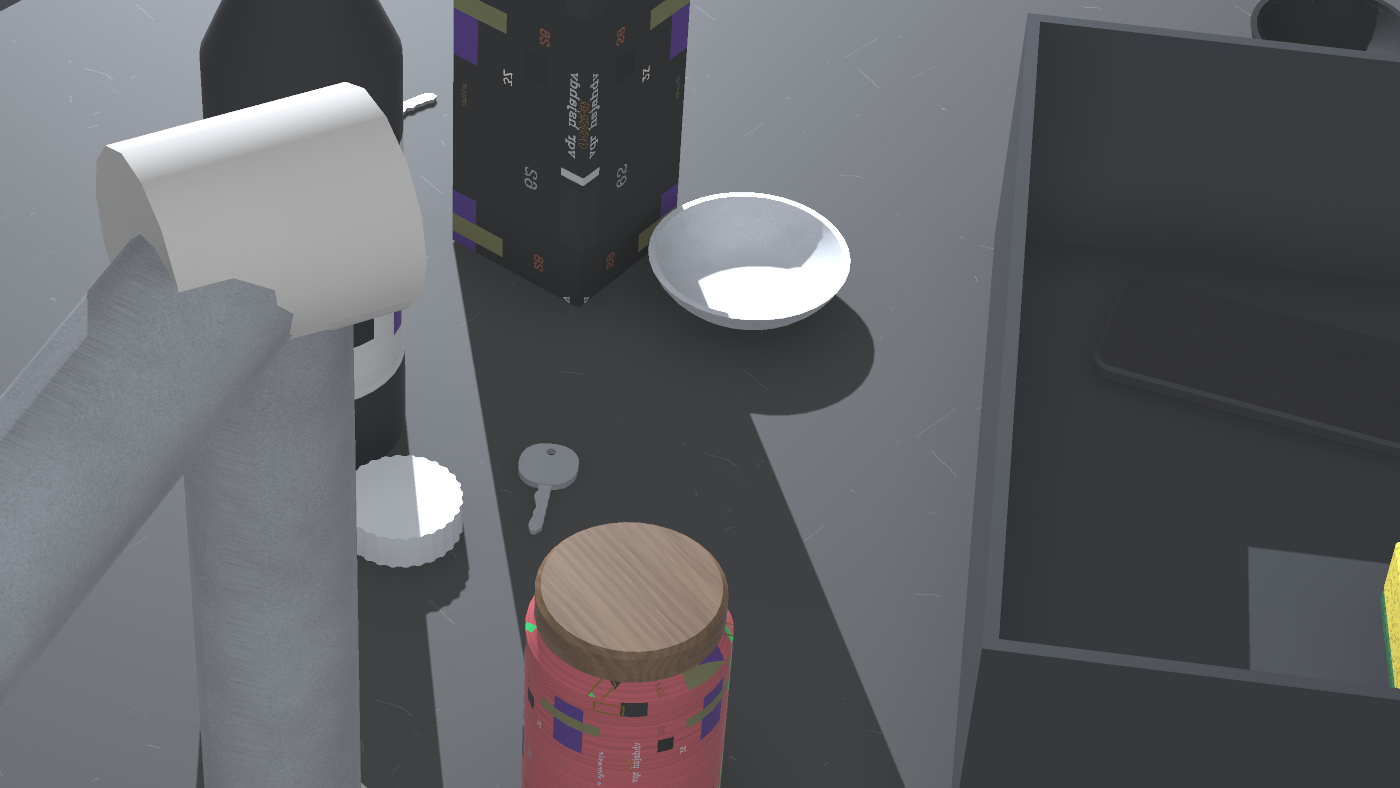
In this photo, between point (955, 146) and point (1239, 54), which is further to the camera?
point (955, 146)

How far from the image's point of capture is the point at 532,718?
1119mm

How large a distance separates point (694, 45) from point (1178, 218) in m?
0.262

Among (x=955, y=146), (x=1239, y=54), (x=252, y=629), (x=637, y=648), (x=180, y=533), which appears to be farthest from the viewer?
(x=955, y=146)

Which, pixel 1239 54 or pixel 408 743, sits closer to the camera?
pixel 408 743

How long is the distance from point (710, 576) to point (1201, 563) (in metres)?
0.268

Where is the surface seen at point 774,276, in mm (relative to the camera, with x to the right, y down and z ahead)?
(33, -52, 1404)

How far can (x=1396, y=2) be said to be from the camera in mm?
1599

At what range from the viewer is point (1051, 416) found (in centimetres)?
134.7

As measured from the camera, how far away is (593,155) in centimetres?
133.7

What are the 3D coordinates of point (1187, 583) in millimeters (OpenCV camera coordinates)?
(195, 76, 1276)

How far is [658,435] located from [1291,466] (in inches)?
10.40

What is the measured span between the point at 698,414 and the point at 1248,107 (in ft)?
0.897

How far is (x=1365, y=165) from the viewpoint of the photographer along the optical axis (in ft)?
4.554

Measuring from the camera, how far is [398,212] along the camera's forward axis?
31.83 inches

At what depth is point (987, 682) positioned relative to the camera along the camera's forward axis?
3.576 ft

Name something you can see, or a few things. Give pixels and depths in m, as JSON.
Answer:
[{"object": "bowl", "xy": [749, 259], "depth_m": 1.412}, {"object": "key", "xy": [546, 475], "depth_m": 1.302}]

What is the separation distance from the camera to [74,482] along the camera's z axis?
761 mm
